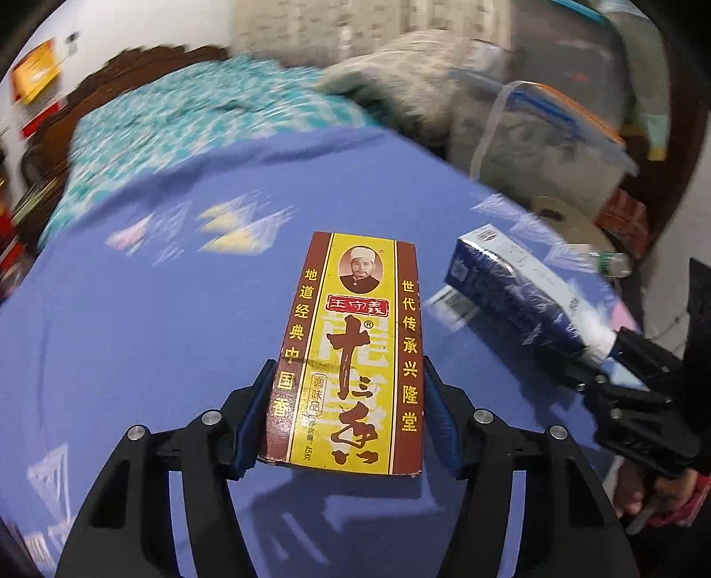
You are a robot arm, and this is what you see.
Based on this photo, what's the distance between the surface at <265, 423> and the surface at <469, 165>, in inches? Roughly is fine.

27 inches

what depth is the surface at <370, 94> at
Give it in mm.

594 millimeters

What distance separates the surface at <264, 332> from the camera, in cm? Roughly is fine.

19 centimeters

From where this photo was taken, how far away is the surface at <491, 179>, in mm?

545 millimeters

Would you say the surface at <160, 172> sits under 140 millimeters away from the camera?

No

